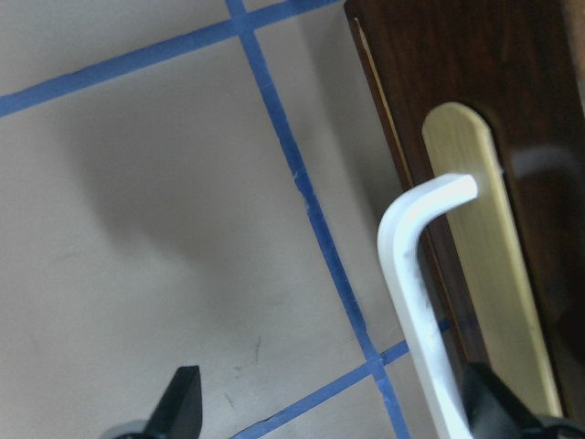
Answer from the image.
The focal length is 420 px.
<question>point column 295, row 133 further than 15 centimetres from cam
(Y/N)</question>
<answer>Y.</answer>
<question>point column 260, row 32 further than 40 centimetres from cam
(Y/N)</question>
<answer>N.</answer>
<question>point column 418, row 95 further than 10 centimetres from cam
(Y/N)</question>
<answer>Y.</answer>
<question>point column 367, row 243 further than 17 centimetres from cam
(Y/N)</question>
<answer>Y.</answer>
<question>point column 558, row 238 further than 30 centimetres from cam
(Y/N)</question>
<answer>N.</answer>
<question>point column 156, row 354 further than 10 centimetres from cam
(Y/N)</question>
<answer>Y.</answer>
